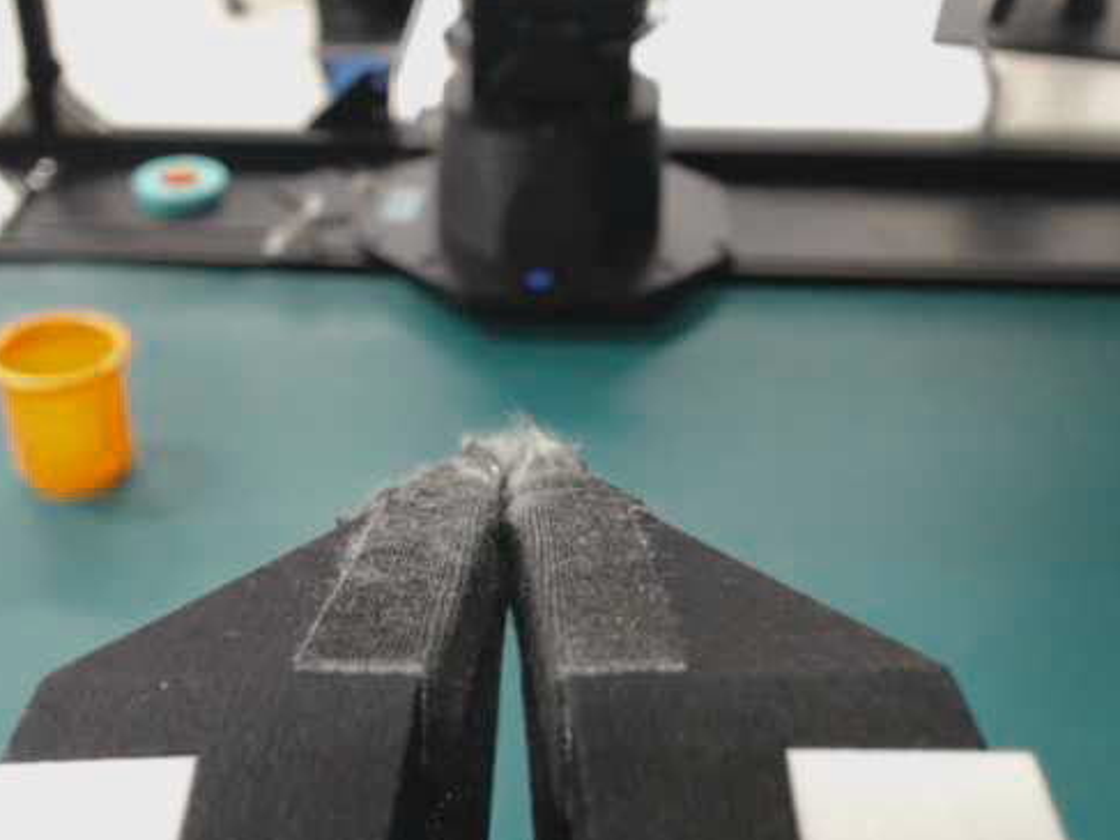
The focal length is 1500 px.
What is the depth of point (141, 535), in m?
0.608
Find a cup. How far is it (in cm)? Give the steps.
Pixel: (60, 399)
Edge pixels: (53, 313), (61, 497)
Size in the image = sqrt((61 - 53)^2 + (497 - 313)^2) = 184 px
Actual size ≈ 7.8 cm
Depth = focal length * actual size / size in the image = 1500 * 7.8 / 184 = 63.6 cm
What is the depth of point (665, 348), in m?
0.742
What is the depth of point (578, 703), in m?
0.090
